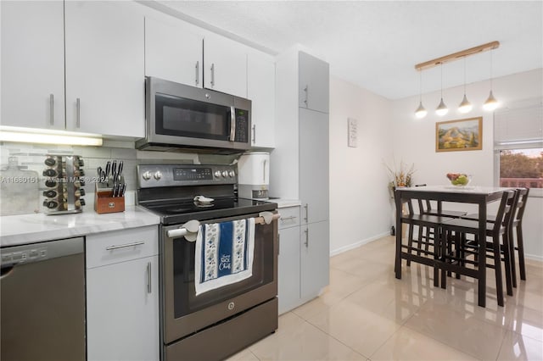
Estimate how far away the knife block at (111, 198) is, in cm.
154.2
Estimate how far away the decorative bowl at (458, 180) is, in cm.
293.8
